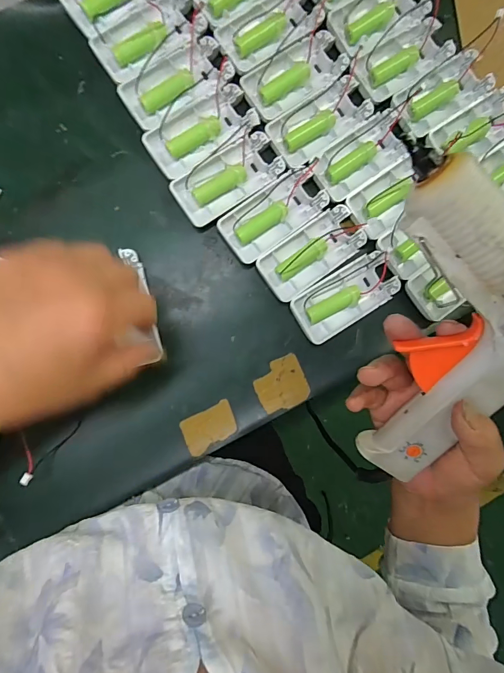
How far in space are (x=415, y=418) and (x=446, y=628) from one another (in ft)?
0.62

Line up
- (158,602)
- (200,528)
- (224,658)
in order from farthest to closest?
(200,528) → (158,602) → (224,658)

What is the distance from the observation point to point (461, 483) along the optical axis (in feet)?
0.88

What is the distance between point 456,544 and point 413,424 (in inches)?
4.94

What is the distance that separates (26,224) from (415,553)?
1.377 feet

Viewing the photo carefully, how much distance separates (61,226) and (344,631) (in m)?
0.35

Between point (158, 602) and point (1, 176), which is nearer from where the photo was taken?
point (158, 602)

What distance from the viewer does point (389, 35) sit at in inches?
13.58

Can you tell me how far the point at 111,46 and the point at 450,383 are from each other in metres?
0.37

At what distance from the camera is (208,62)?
332 millimetres

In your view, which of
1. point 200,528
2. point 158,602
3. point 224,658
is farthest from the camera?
point 200,528

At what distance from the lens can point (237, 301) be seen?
1.113ft

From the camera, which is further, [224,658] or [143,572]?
[143,572]

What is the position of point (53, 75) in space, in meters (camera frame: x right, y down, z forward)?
(-0.169, -0.222, 0.333)

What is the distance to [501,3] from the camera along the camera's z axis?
366 millimetres

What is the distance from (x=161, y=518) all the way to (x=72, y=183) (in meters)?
0.28

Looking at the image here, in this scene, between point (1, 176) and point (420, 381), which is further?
point (1, 176)

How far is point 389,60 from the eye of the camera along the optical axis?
0.35 meters

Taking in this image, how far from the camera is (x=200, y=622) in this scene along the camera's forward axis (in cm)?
20.7

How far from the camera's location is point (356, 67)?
0.34m

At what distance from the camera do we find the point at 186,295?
337 millimetres

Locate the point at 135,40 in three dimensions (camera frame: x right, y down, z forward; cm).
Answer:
(-9.8, -24.8, 32.9)

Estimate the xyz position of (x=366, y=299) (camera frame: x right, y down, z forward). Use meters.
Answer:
(0.101, -0.033, 0.347)
